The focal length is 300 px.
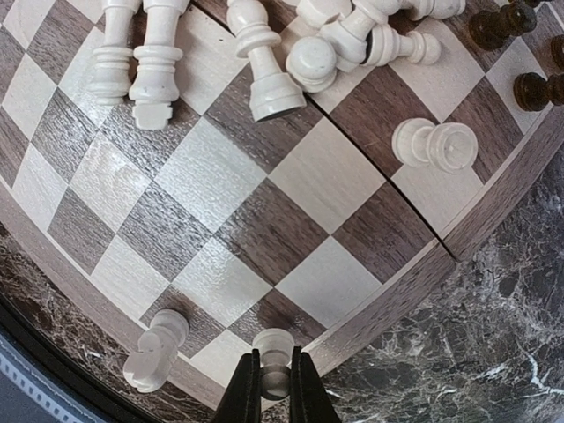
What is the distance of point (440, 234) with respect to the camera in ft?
0.342

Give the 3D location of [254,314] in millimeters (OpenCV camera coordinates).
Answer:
(-8, 41, 118)

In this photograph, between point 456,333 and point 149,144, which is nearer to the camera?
point 149,144

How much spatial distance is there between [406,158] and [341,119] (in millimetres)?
25

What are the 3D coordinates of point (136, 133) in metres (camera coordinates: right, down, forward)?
(-0.050, -0.029, 0.100)

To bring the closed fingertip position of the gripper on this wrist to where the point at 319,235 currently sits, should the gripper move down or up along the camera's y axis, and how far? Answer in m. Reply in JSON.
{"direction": "up", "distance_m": 0.044}

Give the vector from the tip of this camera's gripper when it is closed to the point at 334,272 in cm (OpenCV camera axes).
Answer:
(2.2, -2.9, 1.7)

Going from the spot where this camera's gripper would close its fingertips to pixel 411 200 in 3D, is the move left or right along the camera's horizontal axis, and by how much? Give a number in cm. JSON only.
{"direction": "right", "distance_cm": 4.9}

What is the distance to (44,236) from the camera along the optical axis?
11.6cm

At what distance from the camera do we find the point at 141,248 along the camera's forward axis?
11.3 cm

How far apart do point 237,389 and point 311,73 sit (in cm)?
8.1

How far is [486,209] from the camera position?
10.0 cm

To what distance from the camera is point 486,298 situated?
140 millimetres

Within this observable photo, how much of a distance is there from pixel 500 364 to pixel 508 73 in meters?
0.191

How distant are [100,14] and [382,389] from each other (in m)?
0.246

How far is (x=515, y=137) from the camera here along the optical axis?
0.300 ft

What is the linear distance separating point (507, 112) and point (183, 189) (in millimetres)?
128

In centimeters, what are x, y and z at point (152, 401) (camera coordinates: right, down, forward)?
(-8.7, 13.7, 17.7)

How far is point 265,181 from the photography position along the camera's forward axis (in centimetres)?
10.2

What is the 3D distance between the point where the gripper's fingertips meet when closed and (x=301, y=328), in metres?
0.028

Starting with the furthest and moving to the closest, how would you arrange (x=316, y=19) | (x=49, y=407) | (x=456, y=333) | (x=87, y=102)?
(x=49, y=407), (x=456, y=333), (x=87, y=102), (x=316, y=19)

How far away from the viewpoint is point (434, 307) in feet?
0.468

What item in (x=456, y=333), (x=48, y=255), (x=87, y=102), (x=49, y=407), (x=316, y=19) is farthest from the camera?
(x=49, y=407)

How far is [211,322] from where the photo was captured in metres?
0.121

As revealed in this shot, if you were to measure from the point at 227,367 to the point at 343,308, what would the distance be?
0.062 metres

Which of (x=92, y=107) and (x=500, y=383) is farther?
(x=500, y=383)
